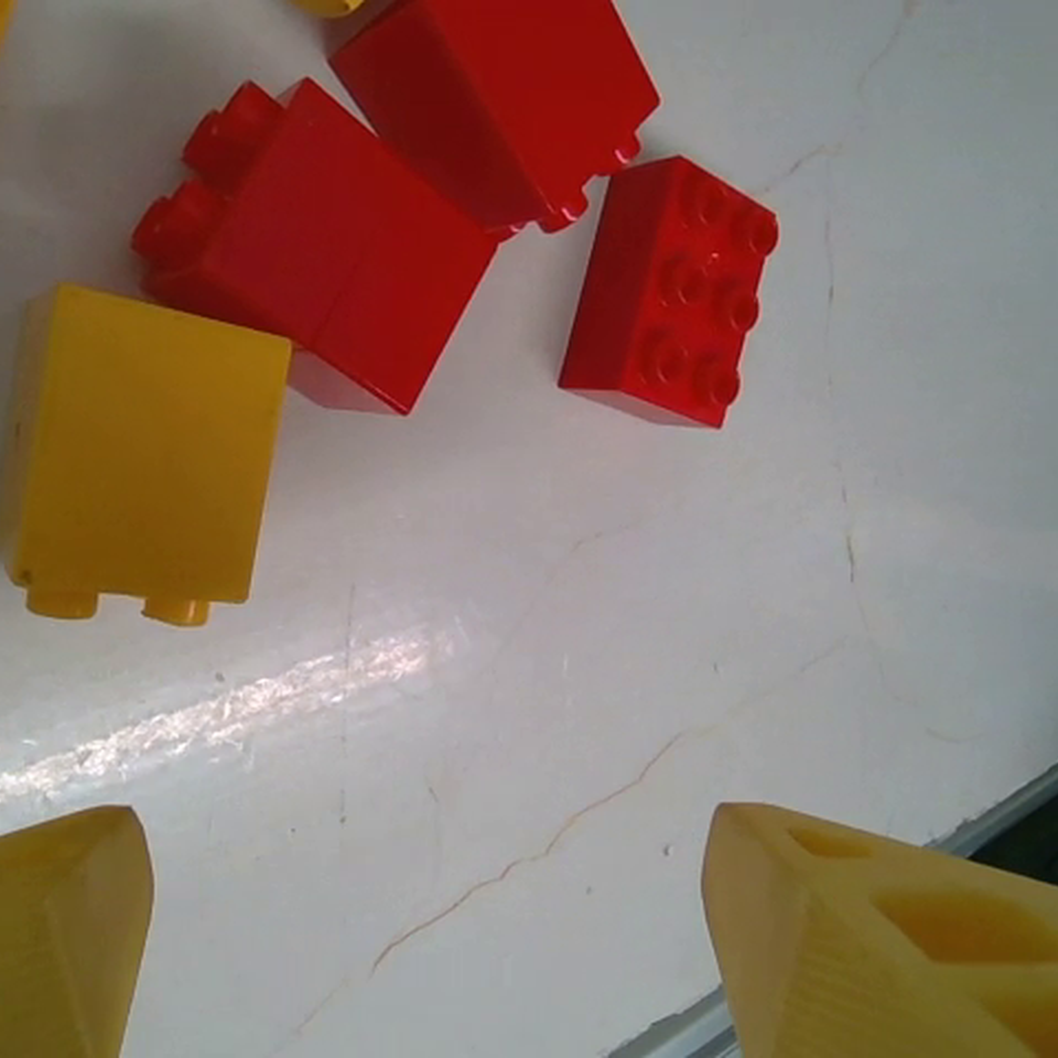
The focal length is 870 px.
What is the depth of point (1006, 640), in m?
0.307
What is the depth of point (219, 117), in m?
0.122
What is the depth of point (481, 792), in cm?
19.3
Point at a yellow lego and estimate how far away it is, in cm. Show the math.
Location: (135, 450)
Edge pixels: (114, 594), (162, 307)
Size in the image = sqrt((162 - 114)**2 + (594 - 307)**2) = 291 px
Real size ~ 3.8 cm
Depth = focal length * real size / size in the image = 870 * 3.8 / 291 = 11.4 cm
